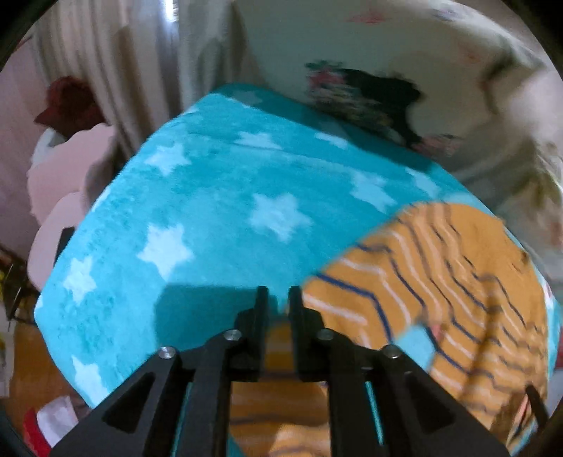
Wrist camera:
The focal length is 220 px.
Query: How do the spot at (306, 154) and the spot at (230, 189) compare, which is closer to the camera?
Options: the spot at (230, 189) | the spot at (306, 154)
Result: the spot at (230, 189)
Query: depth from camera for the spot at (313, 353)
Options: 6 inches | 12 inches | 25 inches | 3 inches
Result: 3 inches
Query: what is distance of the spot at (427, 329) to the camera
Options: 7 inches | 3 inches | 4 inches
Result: 7 inches
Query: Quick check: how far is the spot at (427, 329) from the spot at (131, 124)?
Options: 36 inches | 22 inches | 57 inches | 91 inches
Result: 36 inches
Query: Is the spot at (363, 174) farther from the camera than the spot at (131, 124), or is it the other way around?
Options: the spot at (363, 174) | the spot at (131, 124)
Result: the spot at (131, 124)
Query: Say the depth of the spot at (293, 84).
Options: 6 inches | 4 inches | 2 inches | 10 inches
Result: 10 inches
